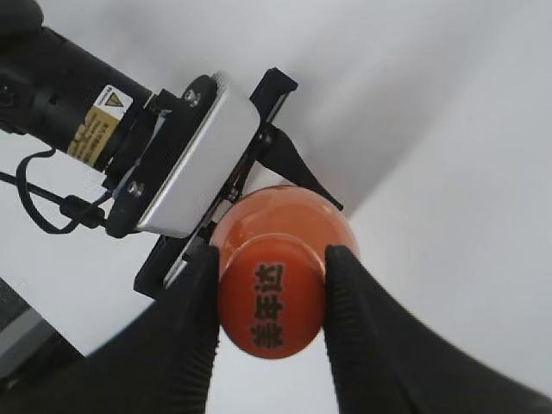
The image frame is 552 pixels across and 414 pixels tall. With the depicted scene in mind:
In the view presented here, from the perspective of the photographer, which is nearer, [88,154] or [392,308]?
[392,308]

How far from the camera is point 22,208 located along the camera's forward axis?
0.370m

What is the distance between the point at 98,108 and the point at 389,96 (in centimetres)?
21.9

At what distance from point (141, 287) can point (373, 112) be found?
217mm

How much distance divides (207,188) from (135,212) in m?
0.031

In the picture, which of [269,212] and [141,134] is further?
[141,134]

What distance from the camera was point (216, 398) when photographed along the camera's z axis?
360 mm

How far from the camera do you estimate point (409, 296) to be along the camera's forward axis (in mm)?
342

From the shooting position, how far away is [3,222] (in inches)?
14.64

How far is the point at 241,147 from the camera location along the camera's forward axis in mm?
183

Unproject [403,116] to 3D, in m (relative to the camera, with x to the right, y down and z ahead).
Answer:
(0.100, -0.059, 0.339)

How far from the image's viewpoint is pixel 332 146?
0.345 metres

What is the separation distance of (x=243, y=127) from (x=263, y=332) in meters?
0.096

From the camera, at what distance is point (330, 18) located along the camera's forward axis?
342 millimetres

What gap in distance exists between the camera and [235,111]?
0.177 m

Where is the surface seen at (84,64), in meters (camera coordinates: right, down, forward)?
(-0.102, -0.067, 0.226)

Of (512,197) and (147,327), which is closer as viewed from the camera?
(147,327)

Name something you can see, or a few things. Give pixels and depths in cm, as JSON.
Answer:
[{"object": "cap", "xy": [269, 302], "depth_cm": 10.9}]
